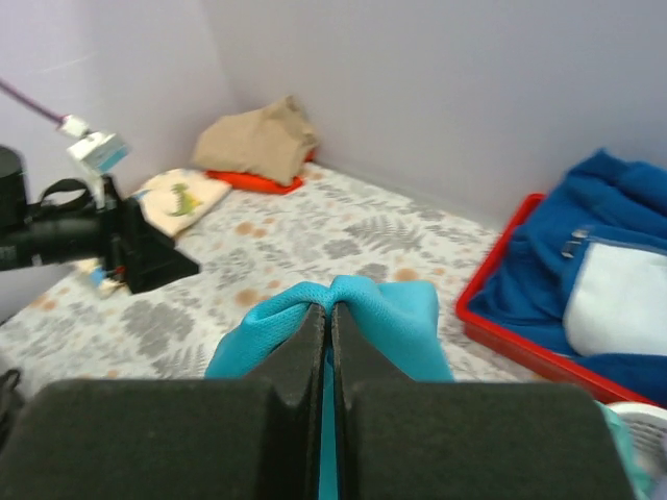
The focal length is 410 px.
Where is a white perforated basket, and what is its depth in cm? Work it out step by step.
Position in the image: (644, 419)
Edges: (637, 403), (637, 464)
Apparent span = 464 - 403 = 61 px
Real span ≈ 6.8 cm
Distance from the camera = focal length · real span / apparent span = 410 · 6.8 / 61 = 45.7 cm
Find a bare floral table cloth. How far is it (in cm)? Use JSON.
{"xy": [261, 244], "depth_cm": 82.1}
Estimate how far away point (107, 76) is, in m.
0.802
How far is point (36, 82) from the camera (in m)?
0.715
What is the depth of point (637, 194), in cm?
53.8
